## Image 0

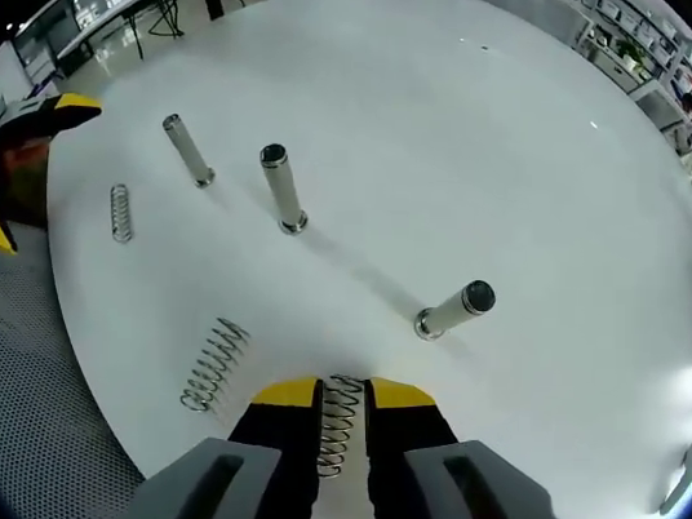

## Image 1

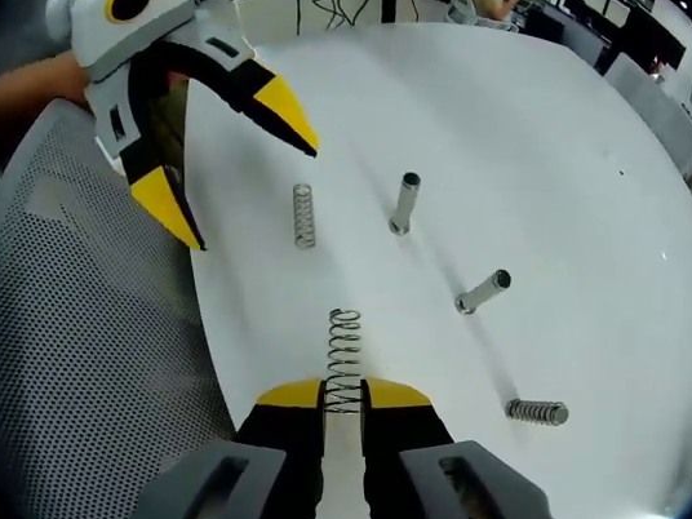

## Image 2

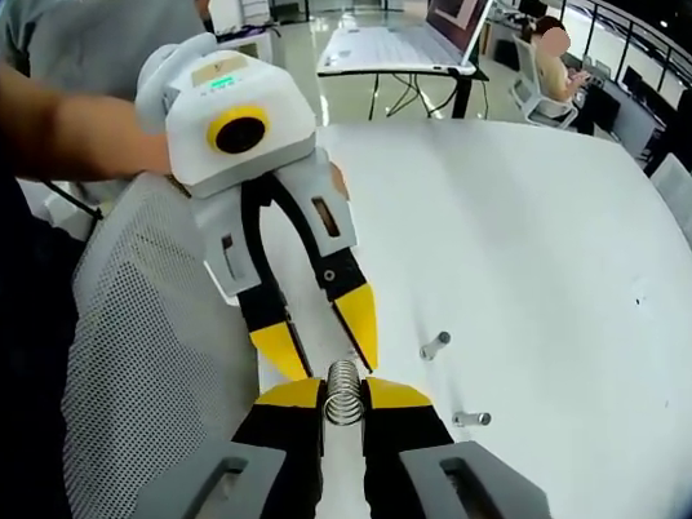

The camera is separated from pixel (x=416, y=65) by 35 cm.
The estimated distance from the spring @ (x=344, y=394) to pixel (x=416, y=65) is 45 cm.
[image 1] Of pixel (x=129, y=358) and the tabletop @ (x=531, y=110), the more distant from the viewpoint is the tabletop @ (x=531, y=110).
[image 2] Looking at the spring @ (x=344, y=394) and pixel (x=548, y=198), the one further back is pixel (x=548, y=198).
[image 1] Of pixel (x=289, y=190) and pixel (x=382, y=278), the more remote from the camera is pixel (x=289, y=190).
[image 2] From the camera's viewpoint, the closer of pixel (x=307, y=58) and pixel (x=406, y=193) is pixel (x=406, y=193).
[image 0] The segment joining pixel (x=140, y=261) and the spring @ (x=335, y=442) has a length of 16 cm.
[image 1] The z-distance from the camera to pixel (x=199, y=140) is 27 cm.
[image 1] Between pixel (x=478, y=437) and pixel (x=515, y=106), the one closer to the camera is pixel (x=478, y=437).
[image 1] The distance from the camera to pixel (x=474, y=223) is 21 cm.
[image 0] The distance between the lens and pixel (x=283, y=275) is 14 cm.
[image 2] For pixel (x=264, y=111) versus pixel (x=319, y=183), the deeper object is pixel (x=319, y=183).
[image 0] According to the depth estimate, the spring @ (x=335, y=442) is 11 cm from the camera.
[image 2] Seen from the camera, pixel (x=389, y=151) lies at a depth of 44 cm.
